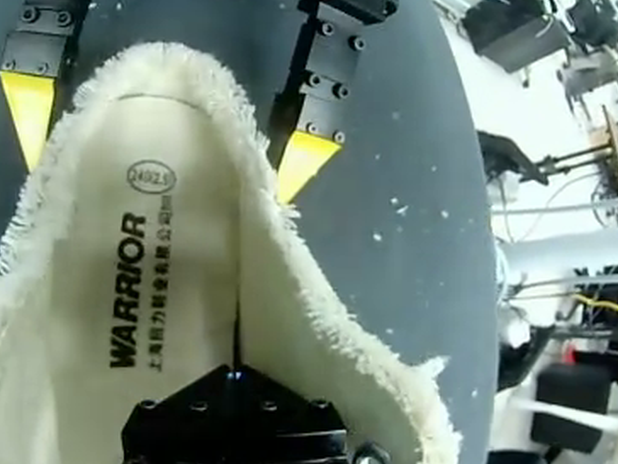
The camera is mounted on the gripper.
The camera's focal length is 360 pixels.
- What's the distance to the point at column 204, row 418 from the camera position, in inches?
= 3.1
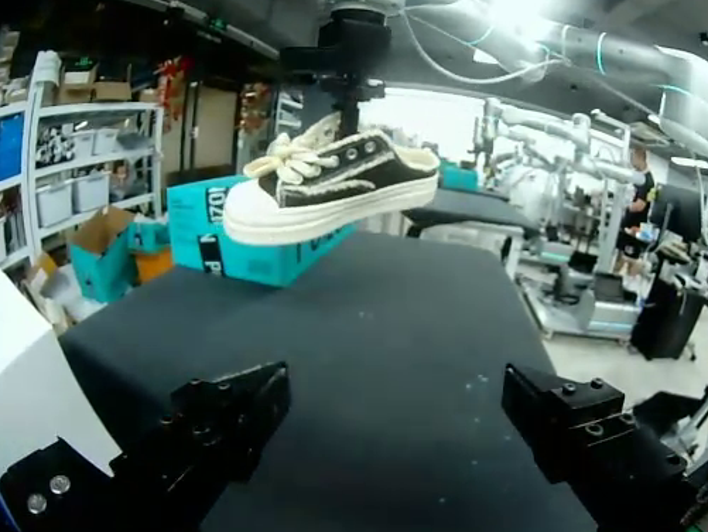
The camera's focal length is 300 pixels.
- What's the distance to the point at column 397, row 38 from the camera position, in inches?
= 163.7
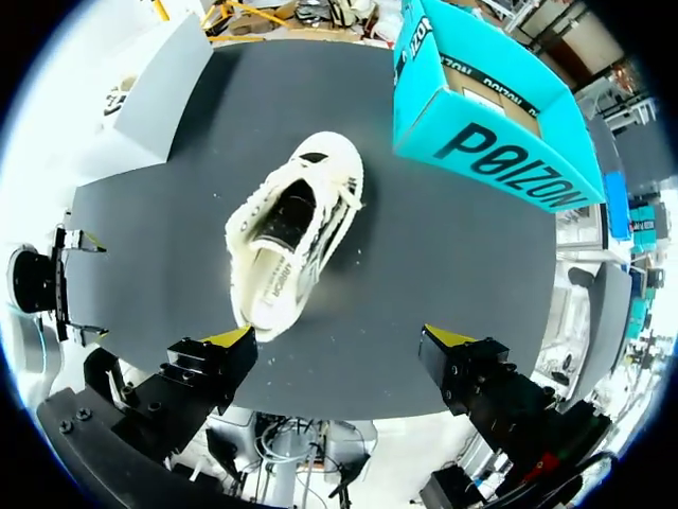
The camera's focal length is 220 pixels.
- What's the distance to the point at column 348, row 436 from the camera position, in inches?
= 29.1
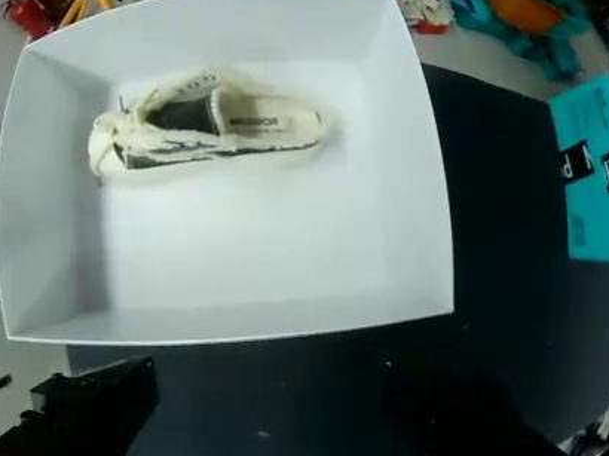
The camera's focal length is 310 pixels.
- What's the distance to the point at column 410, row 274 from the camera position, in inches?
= 11.3
